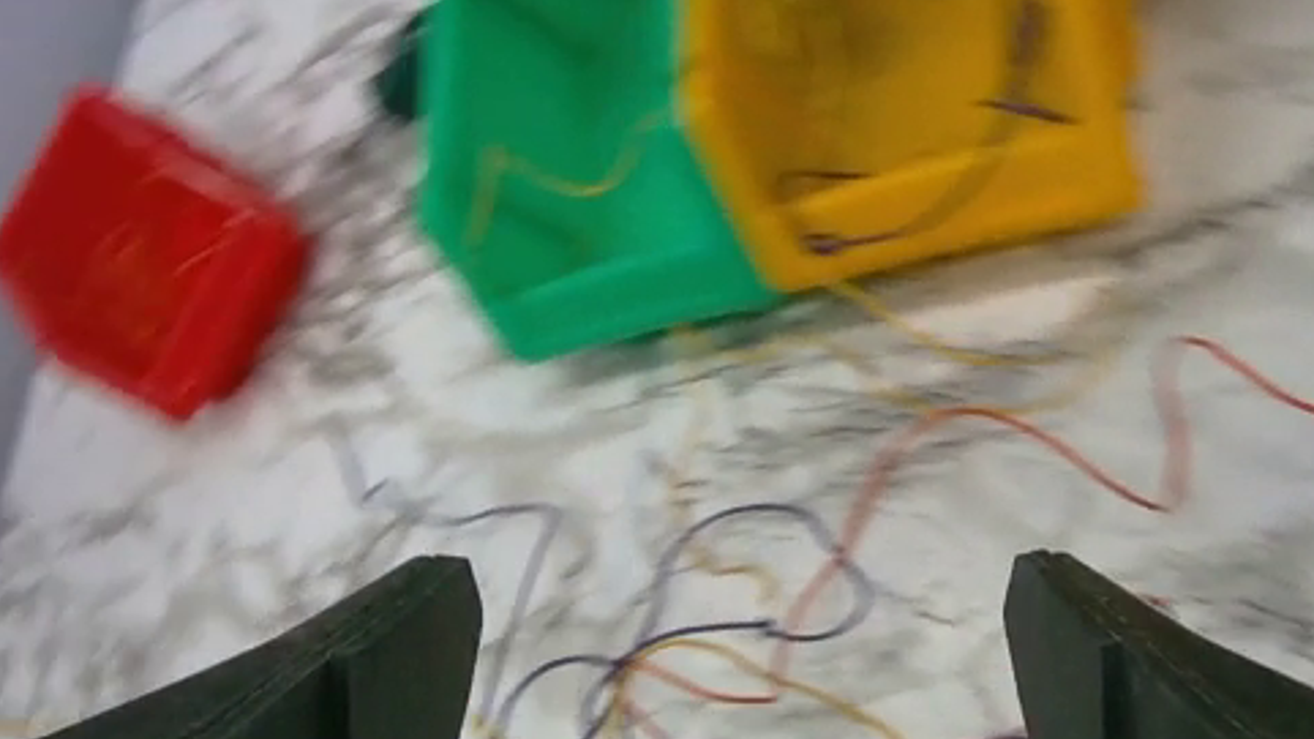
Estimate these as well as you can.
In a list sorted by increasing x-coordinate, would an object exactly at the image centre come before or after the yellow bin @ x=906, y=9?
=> Before
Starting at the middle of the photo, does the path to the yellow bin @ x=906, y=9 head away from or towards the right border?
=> Towards
